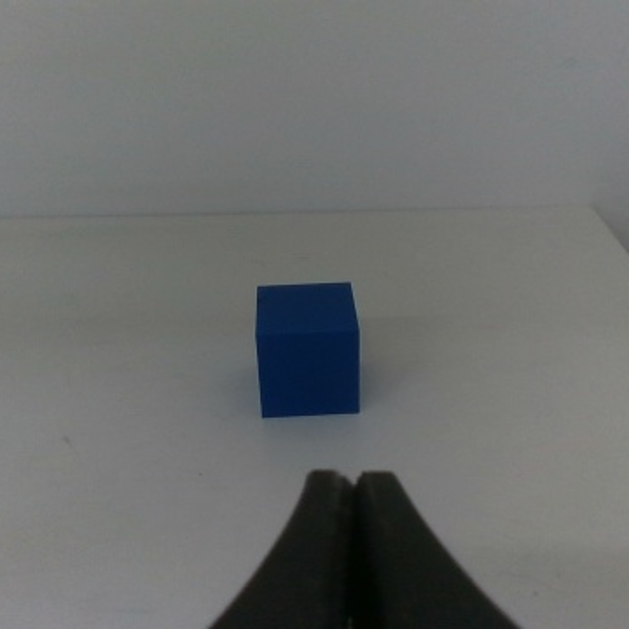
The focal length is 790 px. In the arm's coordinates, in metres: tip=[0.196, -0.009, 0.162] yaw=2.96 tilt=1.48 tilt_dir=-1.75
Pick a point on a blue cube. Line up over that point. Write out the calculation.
Blue cube: pixel (308, 352)
Where the gripper would land: below the picture
Error right in the picture ≈ -0.009 m
Error up in the picture ≈ 0.245 m
Picture right, in the arm's axes = (cos(yaw), sin(yaw)) = (cos(2.96), sin(2.96)) = (-0.984, 0.181)
Picture up, in the arm's axes = (-sin(yaw), cos(yaw)) = (-0.181, -0.984)
Move = error right × picture right + error up × picture up = -0.009 × (-0.984, 0.181) + 0.245 × (-0.181, -0.984) = (-0.035, -0.243) m
Target = tip + move = (0.196, -0.009) + (-0.035, -0.243) = (0.161, -0.252) m
Distance to move = √((-0.035)² + (-0.243)²) = 0.246 m
Lined up already (within 0.02 m)? 0.246 ≥ 0.02, so no
